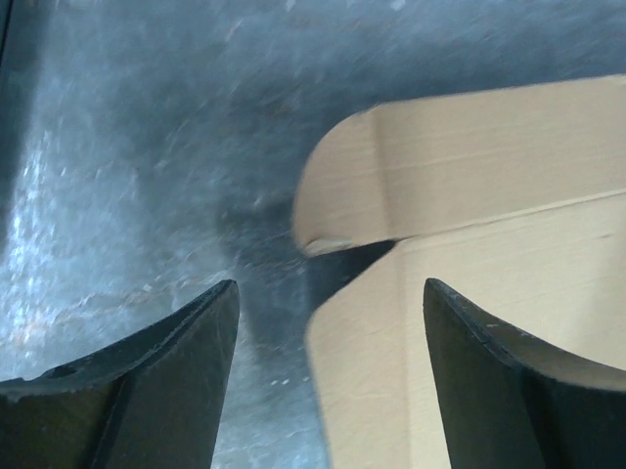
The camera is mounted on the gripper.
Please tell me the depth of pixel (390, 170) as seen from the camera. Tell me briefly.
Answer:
Roughly 165 millimetres from the viewpoint.
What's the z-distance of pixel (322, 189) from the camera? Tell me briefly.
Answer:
I'd estimate 159 millimetres.
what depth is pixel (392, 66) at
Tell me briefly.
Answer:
226 millimetres, roughly.
